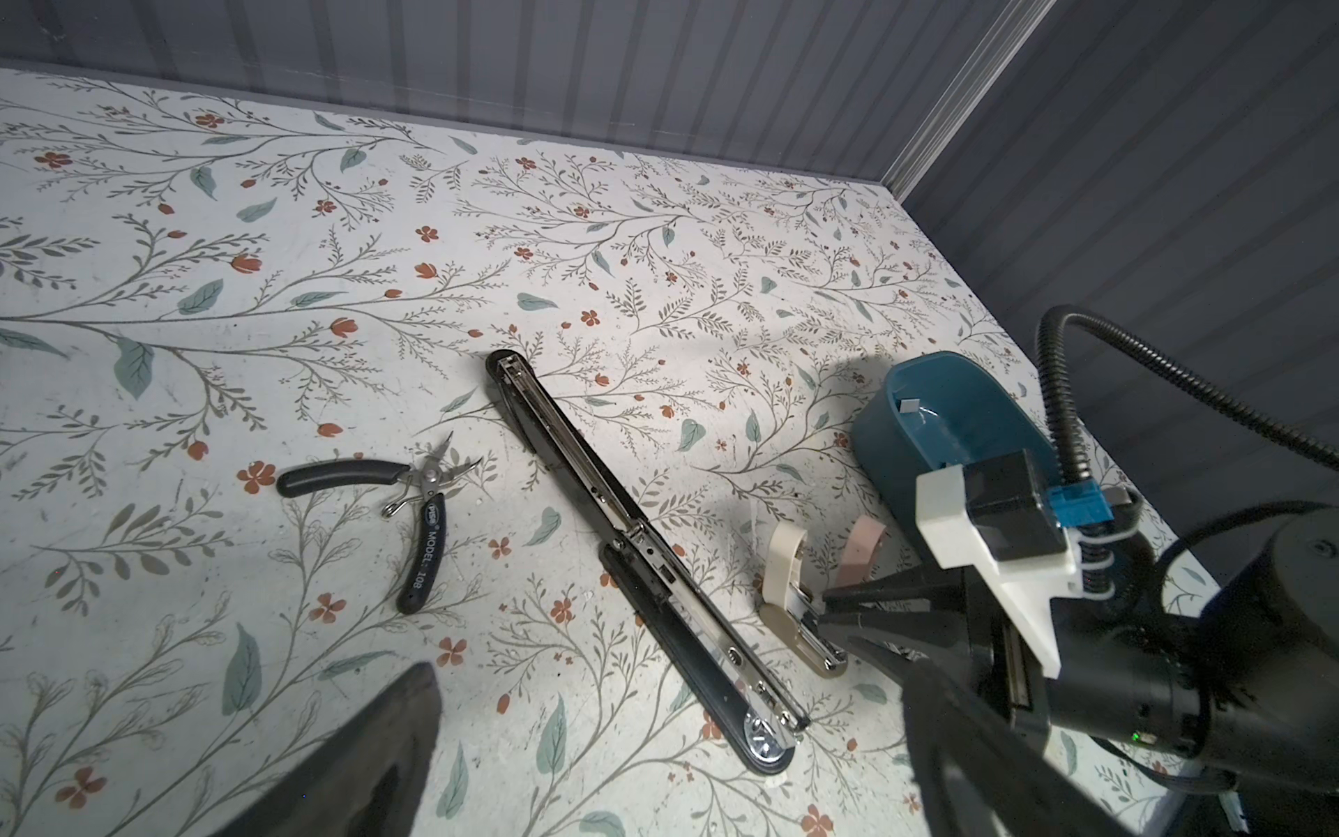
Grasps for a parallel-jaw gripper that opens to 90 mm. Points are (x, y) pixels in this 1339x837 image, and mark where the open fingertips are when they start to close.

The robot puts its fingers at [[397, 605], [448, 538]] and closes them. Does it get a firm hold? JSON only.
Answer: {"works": false, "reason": "too_narrow"}

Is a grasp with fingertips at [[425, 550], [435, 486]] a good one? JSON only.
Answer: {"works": false, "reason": "too_narrow"}

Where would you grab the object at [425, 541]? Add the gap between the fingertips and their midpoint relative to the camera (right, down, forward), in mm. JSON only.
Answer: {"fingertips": [[264, 522], [457, 499]], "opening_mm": 89, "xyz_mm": [-166, 47, 257]}

